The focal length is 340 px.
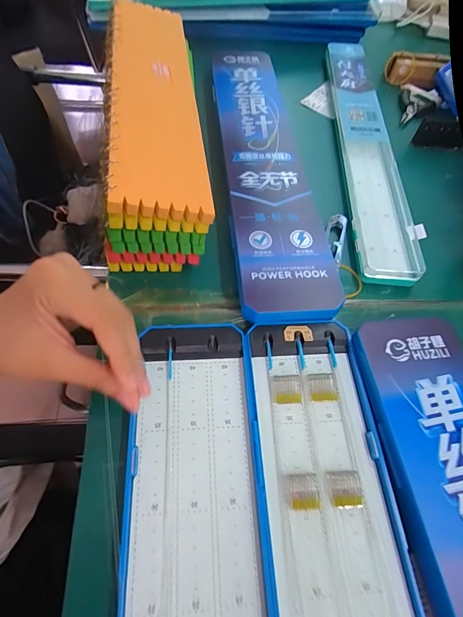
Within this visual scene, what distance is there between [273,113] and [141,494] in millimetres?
436

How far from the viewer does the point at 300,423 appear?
258 mm

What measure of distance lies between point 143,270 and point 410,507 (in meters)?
0.275

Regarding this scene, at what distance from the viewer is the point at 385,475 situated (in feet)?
0.782

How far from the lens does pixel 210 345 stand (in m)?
0.279

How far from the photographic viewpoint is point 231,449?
0.805ft

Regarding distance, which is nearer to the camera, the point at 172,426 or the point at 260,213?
the point at 172,426

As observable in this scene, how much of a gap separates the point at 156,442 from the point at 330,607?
0.473 ft

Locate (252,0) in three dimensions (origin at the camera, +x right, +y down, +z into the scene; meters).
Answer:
(0.034, -0.487, 0.544)

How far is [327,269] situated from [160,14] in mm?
403

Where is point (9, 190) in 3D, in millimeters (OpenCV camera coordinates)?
(-359, -191, 557)

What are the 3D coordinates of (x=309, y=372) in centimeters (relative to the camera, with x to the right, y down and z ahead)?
(6.2, 5.1, 27.6)

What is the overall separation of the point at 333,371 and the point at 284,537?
12.1 centimetres

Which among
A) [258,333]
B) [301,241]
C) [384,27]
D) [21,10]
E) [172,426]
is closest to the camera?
[172,426]

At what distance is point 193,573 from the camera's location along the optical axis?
20.6 cm

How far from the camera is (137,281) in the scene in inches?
12.47

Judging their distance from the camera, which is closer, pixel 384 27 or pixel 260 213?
pixel 260 213

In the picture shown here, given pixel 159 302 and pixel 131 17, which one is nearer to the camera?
pixel 159 302

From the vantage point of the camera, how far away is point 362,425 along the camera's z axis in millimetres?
259

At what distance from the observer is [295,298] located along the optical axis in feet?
0.940

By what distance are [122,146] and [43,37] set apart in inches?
57.03

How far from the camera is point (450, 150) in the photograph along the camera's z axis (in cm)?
46.6

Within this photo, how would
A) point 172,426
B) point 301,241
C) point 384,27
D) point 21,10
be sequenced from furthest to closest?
point 21,10 > point 384,27 > point 301,241 > point 172,426
